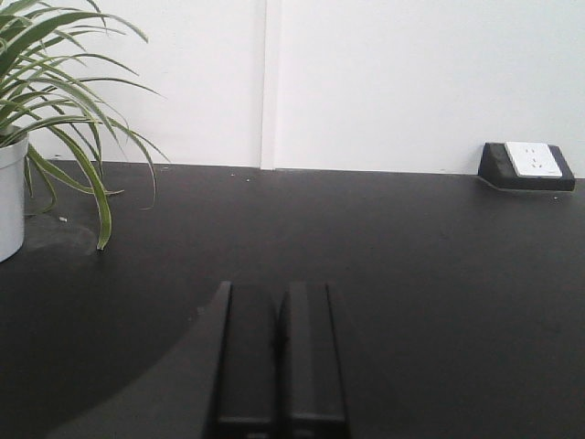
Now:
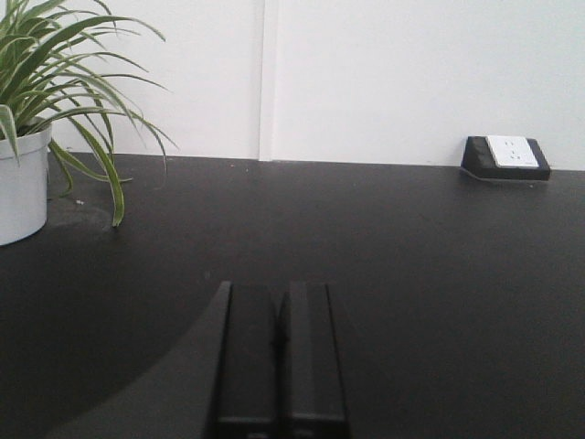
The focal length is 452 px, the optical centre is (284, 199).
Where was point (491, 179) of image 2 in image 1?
[511, 189]
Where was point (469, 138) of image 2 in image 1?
[486, 145]
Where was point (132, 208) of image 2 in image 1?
[122, 225]
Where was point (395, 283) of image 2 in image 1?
[419, 319]
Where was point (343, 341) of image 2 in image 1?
on the gripper
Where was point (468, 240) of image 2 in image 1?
[495, 263]
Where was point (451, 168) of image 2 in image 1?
[467, 177]
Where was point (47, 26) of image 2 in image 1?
[20, 24]
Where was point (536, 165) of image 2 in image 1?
[559, 174]
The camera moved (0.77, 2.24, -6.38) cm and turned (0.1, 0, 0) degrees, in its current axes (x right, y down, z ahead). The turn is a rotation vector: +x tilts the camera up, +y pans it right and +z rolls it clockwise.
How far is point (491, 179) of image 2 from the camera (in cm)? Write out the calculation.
In image 1: (511, 189)
Lens distortion: small
With the camera's turn undone = (511, 189) rotated by (-0.1, 0, 0) degrees = (511, 190)
Shift in x = 511 - 491 = 20 px
Pixels from centre = 511 - 284 = 227 px
Depth = (focal length · move right - pixels from centre · move ahead) / shift = (452 · 0.77 - 227 · (-6.38)) / 20 = (348.04 - (-1448.26)) / 20 = 1796.3 / 20 = 89.8 cm
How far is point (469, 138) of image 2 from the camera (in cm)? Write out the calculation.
In image 1: (486, 145)
Lens distortion: small
With the camera's turn undone = (486, 145) rotated by (-0.1, 0, 0) degrees = (486, 146)
Shift in x = 486 - 469 = 17 px
Pixels from centre = 486 - 284 = 202 px
Depth = (focal length · move right - pixels from centre · move ahead) / shift = (452 · 0.77 - 202 · (-6.38)) / 17 = (348.04 - (-1288.76)) / 17 = 1636.8 / 17 = 96.3 cm
